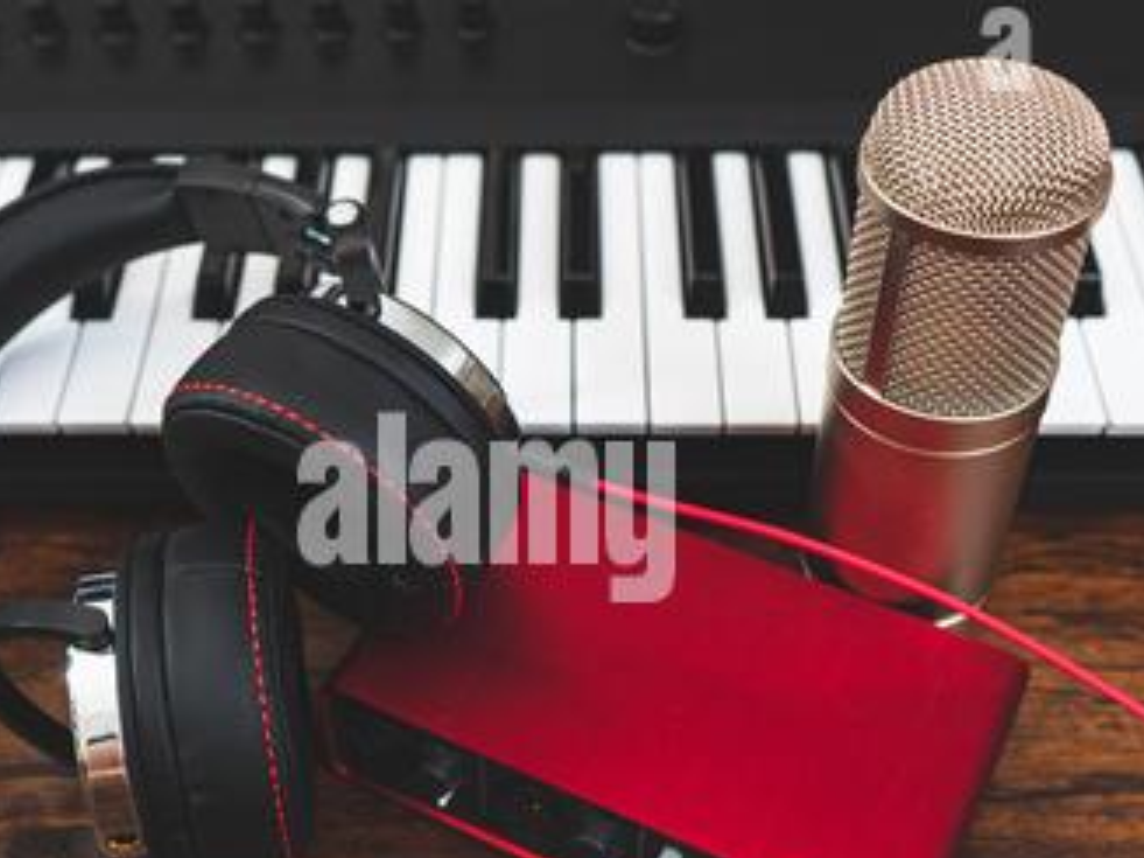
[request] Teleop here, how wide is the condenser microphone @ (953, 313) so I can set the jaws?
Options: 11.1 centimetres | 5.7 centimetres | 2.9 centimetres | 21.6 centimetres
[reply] 5.7 centimetres
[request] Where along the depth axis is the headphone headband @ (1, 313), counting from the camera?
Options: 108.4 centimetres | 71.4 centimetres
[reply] 71.4 centimetres
